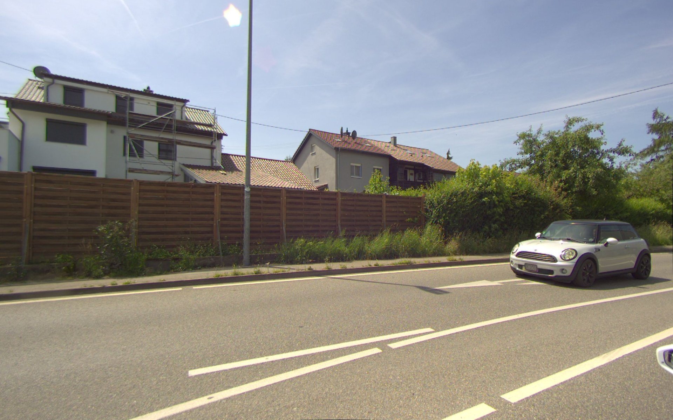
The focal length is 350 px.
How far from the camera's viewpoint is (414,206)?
12898 mm

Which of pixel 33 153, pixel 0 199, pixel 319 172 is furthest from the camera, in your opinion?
pixel 319 172

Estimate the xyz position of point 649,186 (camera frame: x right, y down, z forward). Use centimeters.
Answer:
(1980, -160, 2199)

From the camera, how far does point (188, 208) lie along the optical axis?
28.6 ft

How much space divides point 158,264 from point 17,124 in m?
16.4

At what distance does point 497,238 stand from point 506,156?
8264 mm

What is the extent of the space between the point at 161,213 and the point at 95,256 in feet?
5.24

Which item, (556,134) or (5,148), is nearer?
(5,148)

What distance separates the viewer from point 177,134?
23.6 m

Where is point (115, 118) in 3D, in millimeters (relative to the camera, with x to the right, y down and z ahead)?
(-13703, -5562, 21148)

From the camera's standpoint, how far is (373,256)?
1046 centimetres

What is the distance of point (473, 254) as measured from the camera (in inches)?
441

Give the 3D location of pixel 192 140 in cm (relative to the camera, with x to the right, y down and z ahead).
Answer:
(-962, -455, 2269)

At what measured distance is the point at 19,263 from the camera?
22.3 ft

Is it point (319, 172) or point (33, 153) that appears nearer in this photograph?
point (33, 153)

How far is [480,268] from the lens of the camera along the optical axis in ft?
30.2

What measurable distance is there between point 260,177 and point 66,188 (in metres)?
14.3

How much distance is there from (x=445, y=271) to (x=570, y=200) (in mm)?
11695

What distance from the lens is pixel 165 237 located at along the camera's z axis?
8.49m

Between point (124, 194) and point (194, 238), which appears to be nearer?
point (124, 194)

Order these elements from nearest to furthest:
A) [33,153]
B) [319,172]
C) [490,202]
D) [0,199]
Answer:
[0,199] → [490,202] → [33,153] → [319,172]

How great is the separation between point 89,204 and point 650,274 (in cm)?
1350

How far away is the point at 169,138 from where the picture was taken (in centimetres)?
2187
